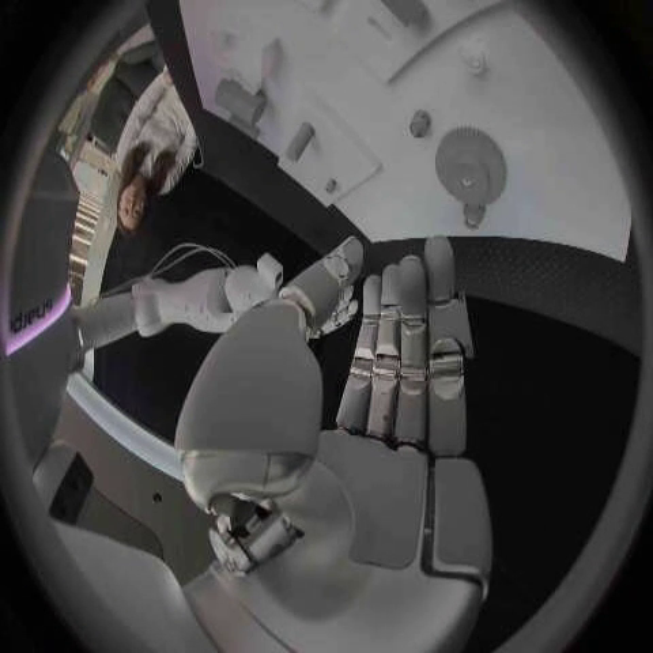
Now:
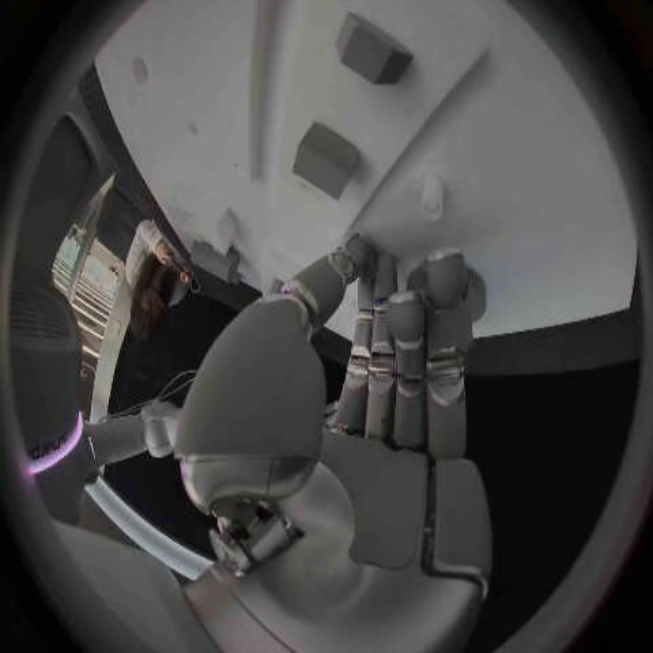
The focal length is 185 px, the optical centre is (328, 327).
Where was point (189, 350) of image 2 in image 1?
[185, 225]
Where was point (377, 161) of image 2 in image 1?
[440, 18]
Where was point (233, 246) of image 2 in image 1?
[263, 89]
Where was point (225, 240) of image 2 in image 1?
[260, 76]
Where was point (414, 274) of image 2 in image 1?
[445, 138]
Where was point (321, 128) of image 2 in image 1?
out of view
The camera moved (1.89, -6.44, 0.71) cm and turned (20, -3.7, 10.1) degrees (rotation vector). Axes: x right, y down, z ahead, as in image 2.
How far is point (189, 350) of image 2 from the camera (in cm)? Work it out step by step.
In image 1: (185, 225)
Lens distortion: too large to triangulate
Depth ≈ 49.0 cm
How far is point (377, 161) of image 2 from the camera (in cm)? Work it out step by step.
In image 1: (440, 18)
Lens distortion: too large to triangulate
Depth ≈ 6.5 cm
